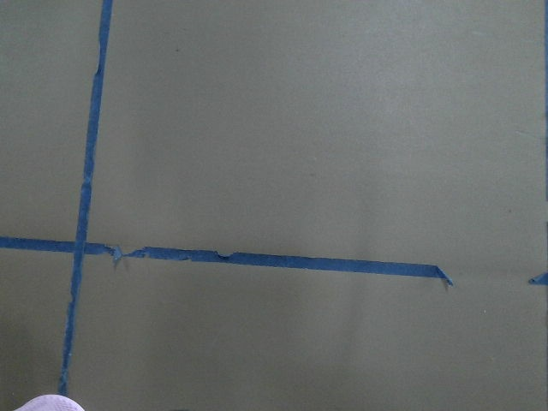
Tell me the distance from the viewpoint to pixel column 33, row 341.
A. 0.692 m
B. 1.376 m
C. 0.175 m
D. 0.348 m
D
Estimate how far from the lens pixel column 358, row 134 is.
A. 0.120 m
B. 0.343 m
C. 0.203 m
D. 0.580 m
B
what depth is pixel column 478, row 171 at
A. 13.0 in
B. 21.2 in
A
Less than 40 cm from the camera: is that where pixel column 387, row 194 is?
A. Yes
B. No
A
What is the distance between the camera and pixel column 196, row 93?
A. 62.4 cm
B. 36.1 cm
B
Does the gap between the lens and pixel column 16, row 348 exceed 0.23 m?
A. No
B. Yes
B
